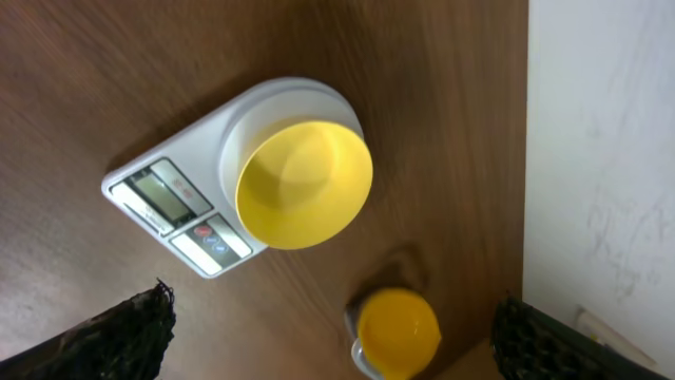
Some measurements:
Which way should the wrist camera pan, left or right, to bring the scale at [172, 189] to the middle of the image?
left
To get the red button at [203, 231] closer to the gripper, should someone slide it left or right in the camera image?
right
